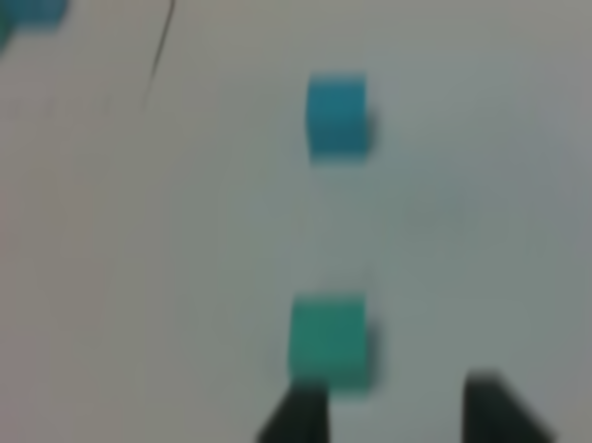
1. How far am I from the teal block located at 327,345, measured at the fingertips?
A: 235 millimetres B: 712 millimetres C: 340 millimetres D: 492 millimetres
A
